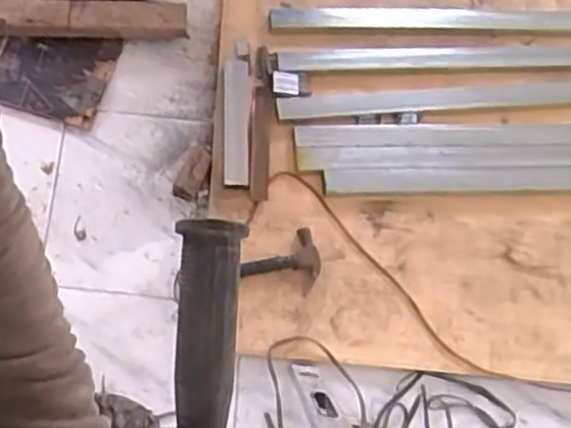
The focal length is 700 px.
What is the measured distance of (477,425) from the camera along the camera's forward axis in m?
1.32

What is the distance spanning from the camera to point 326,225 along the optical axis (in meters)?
1.40

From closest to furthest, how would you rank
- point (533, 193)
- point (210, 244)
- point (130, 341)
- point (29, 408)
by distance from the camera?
1. point (210, 244)
2. point (29, 408)
3. point (130, 341)
4. point (533, 193)

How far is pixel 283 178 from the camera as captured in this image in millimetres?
1396

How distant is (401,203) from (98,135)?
2.022 ft

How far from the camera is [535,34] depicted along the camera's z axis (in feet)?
5.48

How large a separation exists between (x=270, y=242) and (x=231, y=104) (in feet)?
1.00

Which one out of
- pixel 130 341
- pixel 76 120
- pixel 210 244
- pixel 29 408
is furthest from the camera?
pixel 76 120

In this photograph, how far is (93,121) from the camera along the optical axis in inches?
54.46

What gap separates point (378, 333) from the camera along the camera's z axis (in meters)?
1.33

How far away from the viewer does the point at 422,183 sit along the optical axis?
1.46m

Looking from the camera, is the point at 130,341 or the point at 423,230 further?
the point at 423,230

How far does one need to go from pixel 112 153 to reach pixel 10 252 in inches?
40.87

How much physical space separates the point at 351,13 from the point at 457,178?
42.5cm

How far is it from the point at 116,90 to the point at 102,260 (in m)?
0.36

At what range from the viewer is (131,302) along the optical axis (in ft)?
4.14

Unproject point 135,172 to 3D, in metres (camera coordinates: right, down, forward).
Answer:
(-0.303, -0.083, 1.370)

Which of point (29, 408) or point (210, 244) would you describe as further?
point (29, 408)

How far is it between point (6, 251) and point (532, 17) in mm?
1545

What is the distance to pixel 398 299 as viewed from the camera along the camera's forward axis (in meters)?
1.37

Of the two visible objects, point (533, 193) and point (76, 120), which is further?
point (533, 193)

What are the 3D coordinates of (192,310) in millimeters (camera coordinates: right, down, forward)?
(-46, 46, 334)

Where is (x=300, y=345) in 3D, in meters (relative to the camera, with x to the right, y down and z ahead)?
(0.020, 0.239, 1.289)
